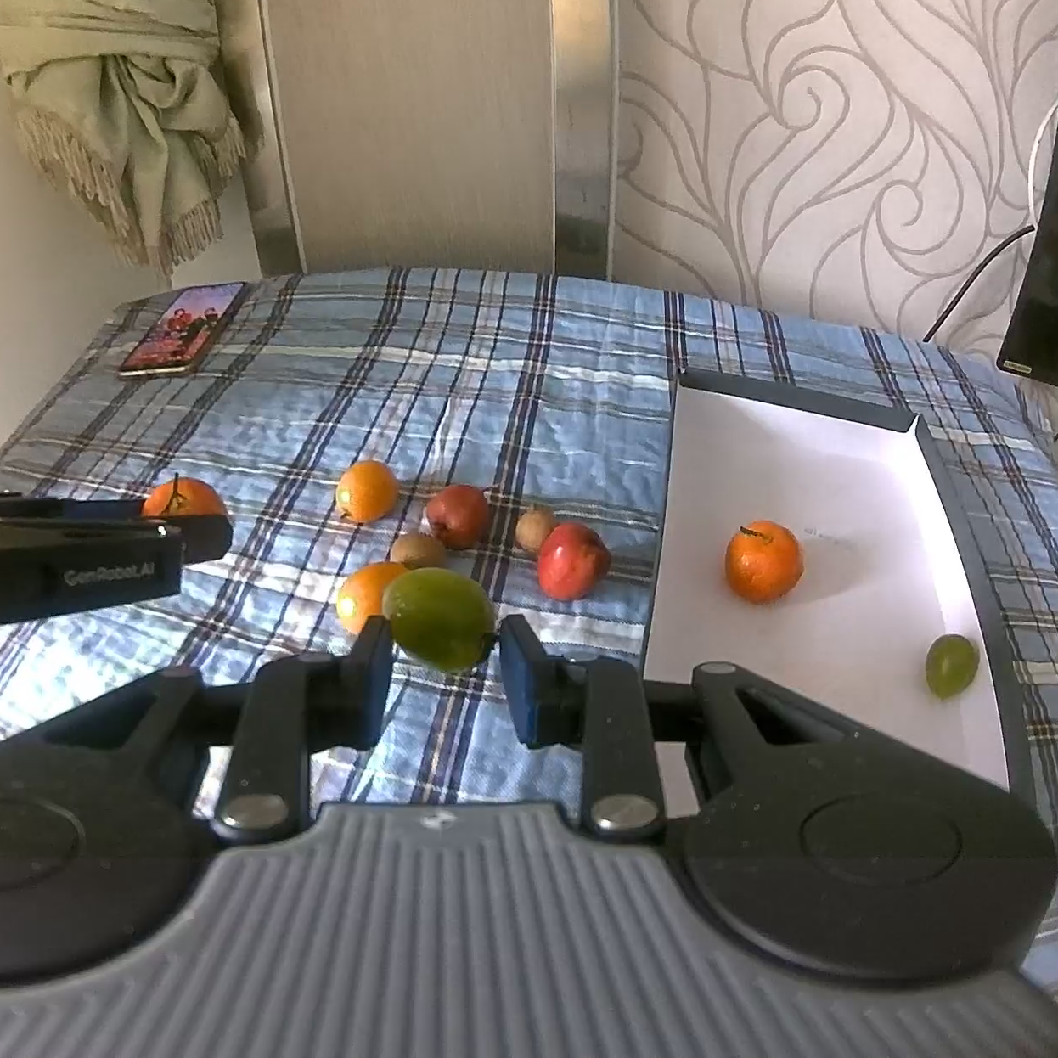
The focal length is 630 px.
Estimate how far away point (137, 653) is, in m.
0.271
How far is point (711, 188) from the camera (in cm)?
54.4
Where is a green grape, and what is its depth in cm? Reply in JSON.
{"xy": [951, 666], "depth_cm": 20.3}
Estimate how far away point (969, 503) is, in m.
0.307
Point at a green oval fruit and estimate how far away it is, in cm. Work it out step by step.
Pixel: (439, 618)
Opposite edges: (420, 663), (455, 573)
Size in pixels = √((455 − 420)² + (663 − 573)²) = 97 px
True size ≈ 2.3 cm
Distance = focal length × true size ÷ size in pixels = 630 × 2.3 ÷ 97 = 14.9 cm
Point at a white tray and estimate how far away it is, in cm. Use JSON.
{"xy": [771, 438], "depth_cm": 35.6}
